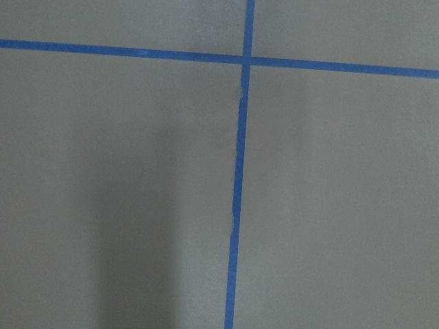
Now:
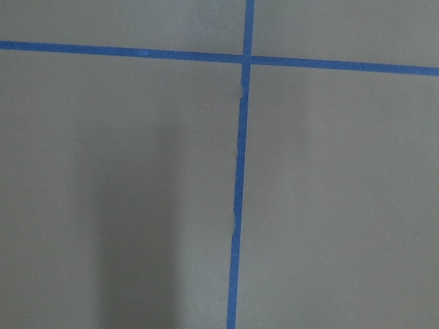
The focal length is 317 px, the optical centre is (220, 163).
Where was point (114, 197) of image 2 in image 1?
[113, 196]
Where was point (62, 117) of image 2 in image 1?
[62, 116]
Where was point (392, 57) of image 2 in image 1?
[391, 59]
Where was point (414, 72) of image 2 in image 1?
[413, 75]
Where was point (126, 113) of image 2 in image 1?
[126, 113]
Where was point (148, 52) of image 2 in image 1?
[148, 52]
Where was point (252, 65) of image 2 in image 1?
[251, 66]
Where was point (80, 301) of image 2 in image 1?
[78, 301]
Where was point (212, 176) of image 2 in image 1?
[211, 176]
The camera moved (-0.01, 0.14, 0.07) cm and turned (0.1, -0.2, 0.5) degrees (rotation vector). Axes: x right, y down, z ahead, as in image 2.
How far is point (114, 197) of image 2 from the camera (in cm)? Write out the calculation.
Match in image 1: (113, 196)
Lens distortion: small
Corrected for the turn = (113, 196) rotated by (-0.1, 0.2, -0.5) degrees = (115, 197)
Shift in x = 115 − 114 = 1 px, too small to triangulate
Estimated depth ≈ 36.4 cm
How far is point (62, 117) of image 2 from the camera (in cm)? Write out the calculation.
Match in image 1: (62, 116)
Lens distortion: small
Corrected for the turn = (62, 116) rotated by (-0.1, 0.2, -0.5) degrees = (63, 118)
Shift in x = 63 − 62 = 1 px, too small to triangulate
Estimated depth ≈ 36.4 cm
